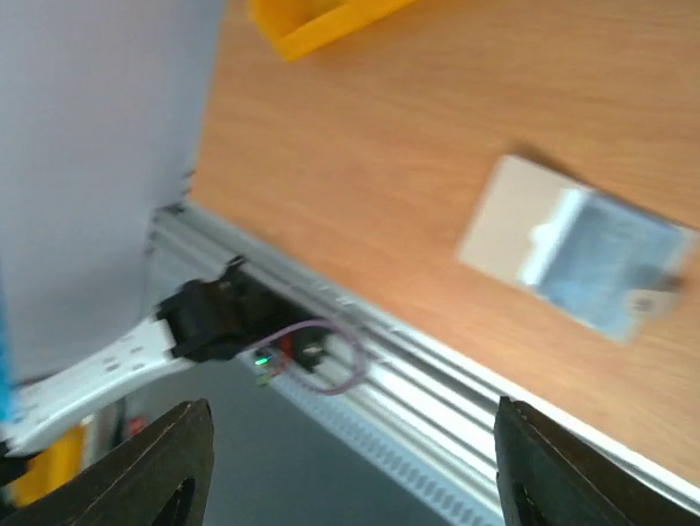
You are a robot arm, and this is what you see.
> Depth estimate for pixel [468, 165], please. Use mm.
442 mm
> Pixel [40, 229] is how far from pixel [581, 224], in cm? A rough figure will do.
69 cm
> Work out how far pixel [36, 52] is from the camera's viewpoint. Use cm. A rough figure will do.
56 cm
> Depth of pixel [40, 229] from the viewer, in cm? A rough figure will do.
65 cm
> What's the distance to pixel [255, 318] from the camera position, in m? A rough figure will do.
0.56 m
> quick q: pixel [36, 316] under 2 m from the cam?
yep
